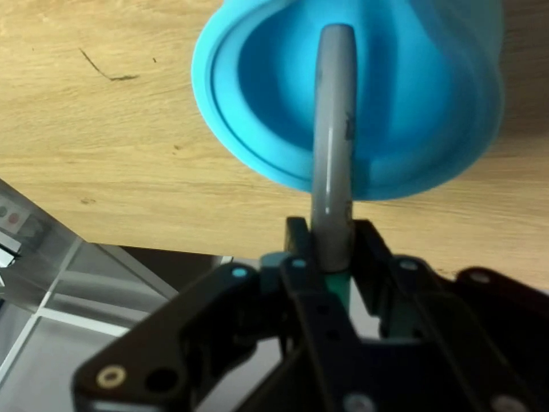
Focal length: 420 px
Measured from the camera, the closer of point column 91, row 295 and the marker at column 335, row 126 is the marker at column 335, row 126.
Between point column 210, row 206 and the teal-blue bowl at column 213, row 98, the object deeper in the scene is point column 210, row 206.
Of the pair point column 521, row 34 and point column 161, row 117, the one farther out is point column 161, row 117.
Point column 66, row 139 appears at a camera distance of 35 centimetres.
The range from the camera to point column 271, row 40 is 17 centimetres.
